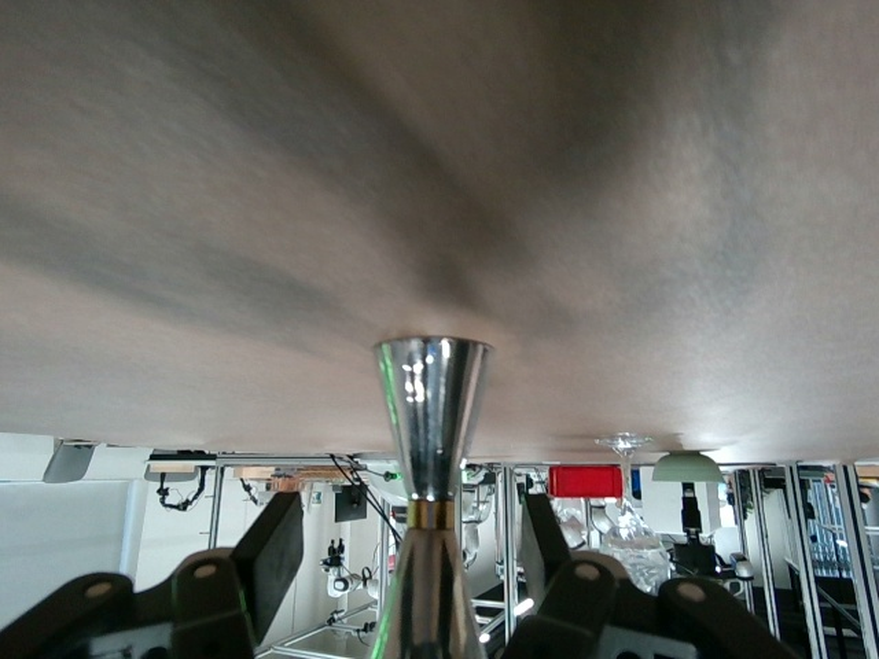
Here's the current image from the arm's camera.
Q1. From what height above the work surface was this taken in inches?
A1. It's 1.5 inches up.

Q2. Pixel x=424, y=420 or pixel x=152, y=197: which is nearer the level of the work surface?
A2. Pixel x=152, y=197 is lower.

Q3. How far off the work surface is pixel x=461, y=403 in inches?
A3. Its height is 0.7 inches.

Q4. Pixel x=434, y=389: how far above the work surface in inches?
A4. Its height is 0.6 inches.

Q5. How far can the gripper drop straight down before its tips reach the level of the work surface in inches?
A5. The tips are 2.3 inches up.

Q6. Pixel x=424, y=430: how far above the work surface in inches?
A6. Its height is 1.1 inches.

